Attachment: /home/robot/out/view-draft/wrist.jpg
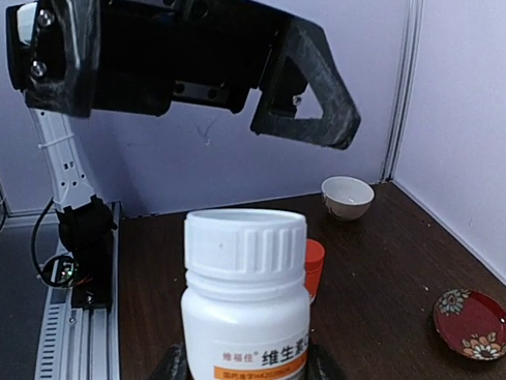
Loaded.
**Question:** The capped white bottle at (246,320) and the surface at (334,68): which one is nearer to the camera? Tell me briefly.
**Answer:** That would be the capped white bottle at (246,320).

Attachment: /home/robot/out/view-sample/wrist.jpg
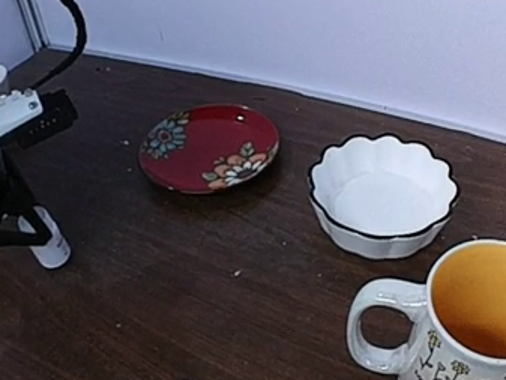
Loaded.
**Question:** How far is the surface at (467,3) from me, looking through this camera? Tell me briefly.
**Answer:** Roughly 50.4 centimeters.

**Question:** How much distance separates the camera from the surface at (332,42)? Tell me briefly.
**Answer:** I'd say 62.1 centimeters.

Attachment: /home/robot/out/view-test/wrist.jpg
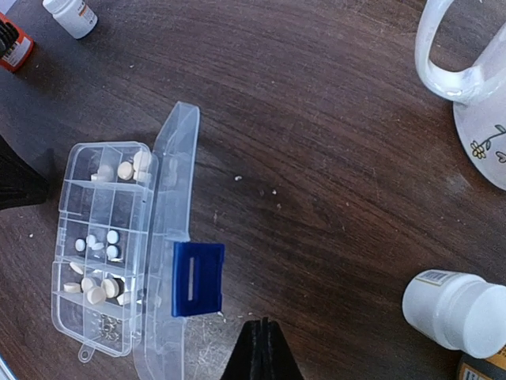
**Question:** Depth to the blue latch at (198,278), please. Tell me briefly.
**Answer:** Close to 8.4 centimeters.

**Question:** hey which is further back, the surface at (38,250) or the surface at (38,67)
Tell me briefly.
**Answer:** The surface at (38,67) is the more distant one.

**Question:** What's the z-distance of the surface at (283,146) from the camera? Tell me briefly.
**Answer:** The surface at (283,146) sits about 14.9 centimeters away.

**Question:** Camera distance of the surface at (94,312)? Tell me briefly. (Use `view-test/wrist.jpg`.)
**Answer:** Looks like 13.8 centimeters.

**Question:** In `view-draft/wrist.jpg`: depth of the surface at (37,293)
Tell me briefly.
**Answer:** The surface at (37,293) sits about 51.6 centimeters away.

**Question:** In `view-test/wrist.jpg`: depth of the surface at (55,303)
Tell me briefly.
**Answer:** Approximately 13.2 centimeters.

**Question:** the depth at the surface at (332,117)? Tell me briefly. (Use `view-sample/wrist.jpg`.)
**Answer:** Depth: 61.4 centimeters.

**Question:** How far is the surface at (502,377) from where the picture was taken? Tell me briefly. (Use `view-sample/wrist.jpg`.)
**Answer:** About 24.5 centimeters.

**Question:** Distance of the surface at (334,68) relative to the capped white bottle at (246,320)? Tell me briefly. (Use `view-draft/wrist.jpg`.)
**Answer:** Roughly 11.1 centimeters in a straight line.

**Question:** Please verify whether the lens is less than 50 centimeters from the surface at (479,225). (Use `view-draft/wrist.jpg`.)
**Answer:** No

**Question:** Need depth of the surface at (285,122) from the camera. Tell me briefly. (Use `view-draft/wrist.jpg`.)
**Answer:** 16.2 centimeters from the camera.

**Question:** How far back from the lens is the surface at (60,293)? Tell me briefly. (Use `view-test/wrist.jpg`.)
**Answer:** The surface at (60,293) sits about 13.2 centimeters away.

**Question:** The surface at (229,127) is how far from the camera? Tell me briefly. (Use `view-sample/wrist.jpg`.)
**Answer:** That's 59.9 centimeters.

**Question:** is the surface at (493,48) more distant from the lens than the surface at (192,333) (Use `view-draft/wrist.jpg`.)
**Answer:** Yes

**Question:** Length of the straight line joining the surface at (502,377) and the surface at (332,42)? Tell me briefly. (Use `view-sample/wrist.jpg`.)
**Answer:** ~47.4 centimeters

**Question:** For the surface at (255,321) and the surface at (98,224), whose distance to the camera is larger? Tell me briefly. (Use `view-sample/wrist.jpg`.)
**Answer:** The surface at (98,224) is farther.

